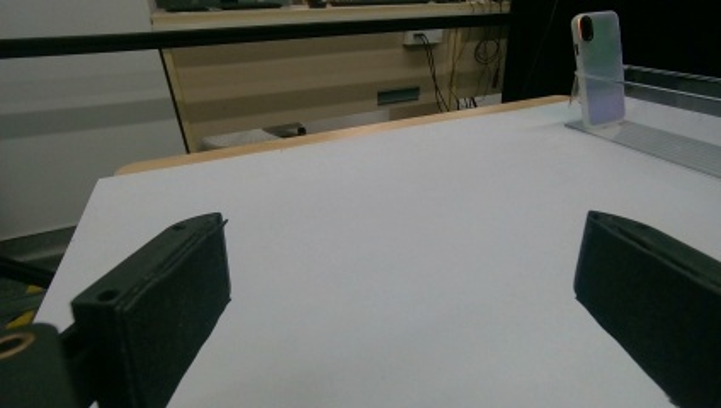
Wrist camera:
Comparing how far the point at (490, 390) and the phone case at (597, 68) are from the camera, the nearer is the point at (490, 390).
